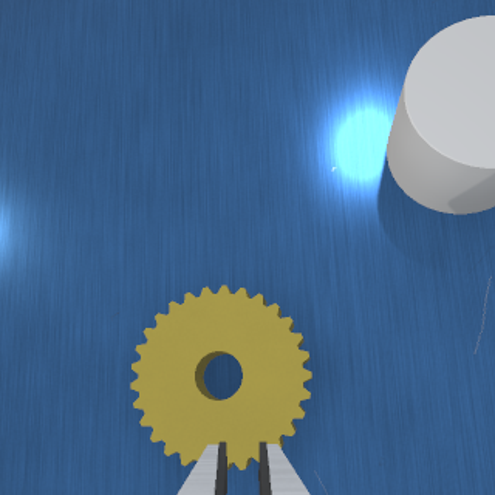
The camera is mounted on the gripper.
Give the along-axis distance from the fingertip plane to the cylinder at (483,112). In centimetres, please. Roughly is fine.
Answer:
4 centimetres
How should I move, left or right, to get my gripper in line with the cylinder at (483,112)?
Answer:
right
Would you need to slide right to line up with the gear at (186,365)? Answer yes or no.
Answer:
no
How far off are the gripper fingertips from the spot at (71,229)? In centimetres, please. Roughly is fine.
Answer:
10 centimetres
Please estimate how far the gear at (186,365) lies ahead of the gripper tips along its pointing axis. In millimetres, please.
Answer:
38 millimetres
